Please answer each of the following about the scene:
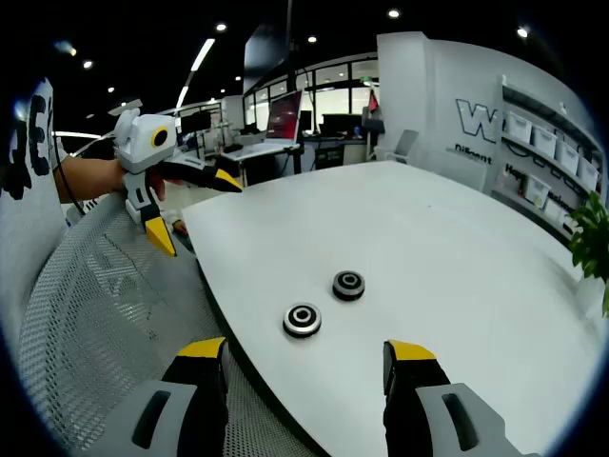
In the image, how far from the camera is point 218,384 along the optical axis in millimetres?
62

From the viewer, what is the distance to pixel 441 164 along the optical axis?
1.586m

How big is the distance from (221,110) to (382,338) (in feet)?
17.584

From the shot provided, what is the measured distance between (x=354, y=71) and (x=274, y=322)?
4.044 meters

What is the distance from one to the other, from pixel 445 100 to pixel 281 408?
2662mm

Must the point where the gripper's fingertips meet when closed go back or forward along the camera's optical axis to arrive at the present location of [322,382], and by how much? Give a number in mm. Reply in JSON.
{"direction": "forward", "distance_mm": 37}

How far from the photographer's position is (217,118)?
3897 millimetres

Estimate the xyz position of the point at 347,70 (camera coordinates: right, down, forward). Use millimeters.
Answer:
(753, -3139, 2662)

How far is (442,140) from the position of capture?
5.447ft

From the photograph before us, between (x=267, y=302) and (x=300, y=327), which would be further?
(x=267, y=302)

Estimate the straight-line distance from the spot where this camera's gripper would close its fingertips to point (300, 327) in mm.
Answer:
81

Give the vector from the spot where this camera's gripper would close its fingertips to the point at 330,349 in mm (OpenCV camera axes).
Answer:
(22, 55, 69)

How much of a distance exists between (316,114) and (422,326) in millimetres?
4367

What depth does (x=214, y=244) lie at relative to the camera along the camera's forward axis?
1.208 feet

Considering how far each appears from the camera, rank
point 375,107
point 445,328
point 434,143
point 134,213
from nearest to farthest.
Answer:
point 134,213, point 445,328, point 434,143, point 375,107

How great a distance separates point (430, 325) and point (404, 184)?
63.7 cm

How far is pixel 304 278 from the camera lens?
11.40 inches

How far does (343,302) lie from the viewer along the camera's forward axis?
0.820 ft

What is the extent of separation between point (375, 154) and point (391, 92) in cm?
87.1

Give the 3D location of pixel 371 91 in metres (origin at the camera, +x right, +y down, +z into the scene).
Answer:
(0.816, -1.888, 1.931)

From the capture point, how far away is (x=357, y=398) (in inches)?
5.70

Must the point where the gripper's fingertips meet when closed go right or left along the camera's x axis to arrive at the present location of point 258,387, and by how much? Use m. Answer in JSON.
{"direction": "left", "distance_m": 0.054}

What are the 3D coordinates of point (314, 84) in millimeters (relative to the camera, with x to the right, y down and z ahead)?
(156, -3233, 3219)

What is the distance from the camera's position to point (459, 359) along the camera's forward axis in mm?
157

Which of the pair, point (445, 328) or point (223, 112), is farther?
point (223, 112)

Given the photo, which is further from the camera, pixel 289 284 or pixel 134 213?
pixel 289 284

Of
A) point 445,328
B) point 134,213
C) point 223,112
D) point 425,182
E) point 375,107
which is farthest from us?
point 223,112
